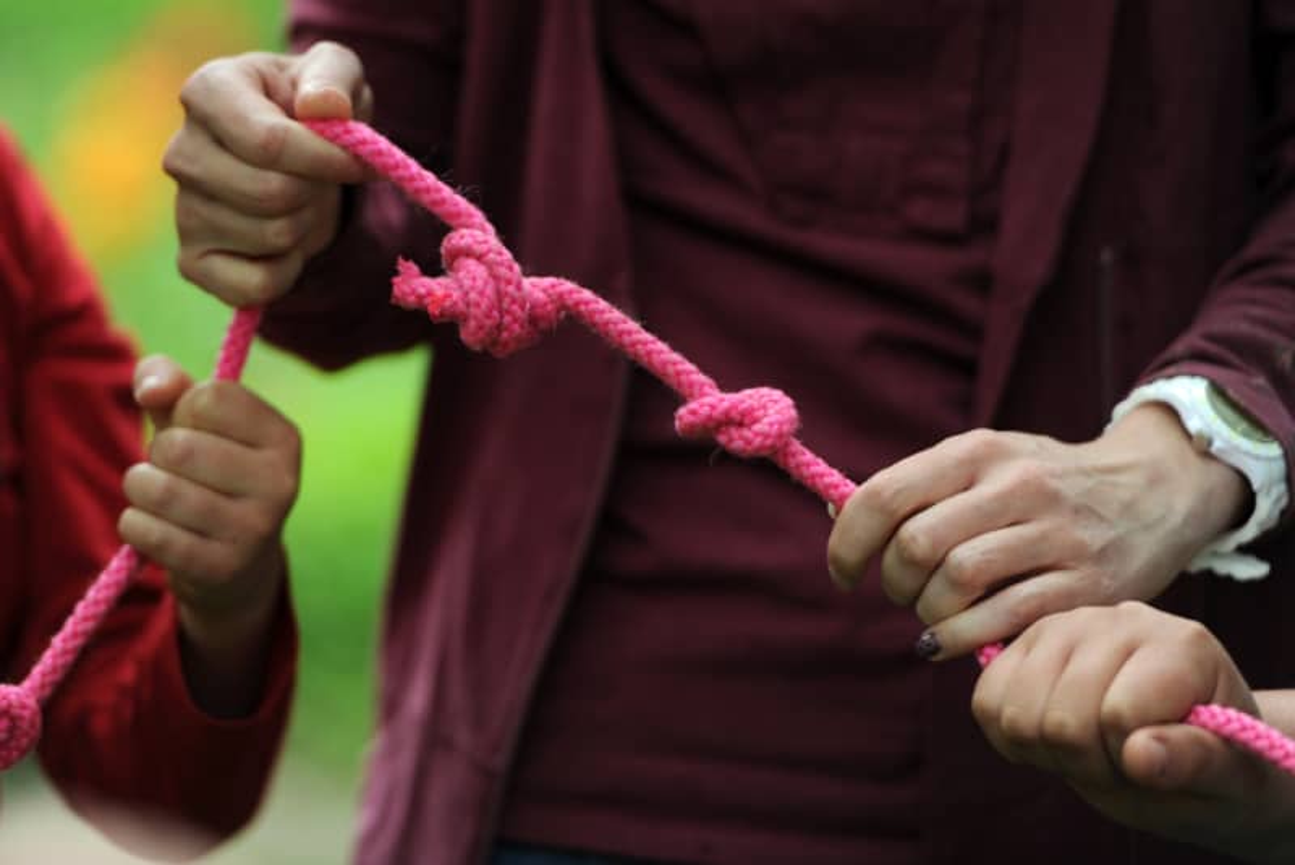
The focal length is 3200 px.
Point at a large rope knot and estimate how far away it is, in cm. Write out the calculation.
Position in the image: (479, 294)
Opposite edges: (400, 261), (554, 324)
Apparent size = √((554 - 400)² + (324 - 261)²) = 166 px
True size ≈ 5.0 cm
Distance = focal length × true size / apparent size = 3200 × 5.0 / 166 = 96.4 cm
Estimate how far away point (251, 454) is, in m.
1.067
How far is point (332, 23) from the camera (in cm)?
115.7
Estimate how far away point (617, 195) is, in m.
1.117
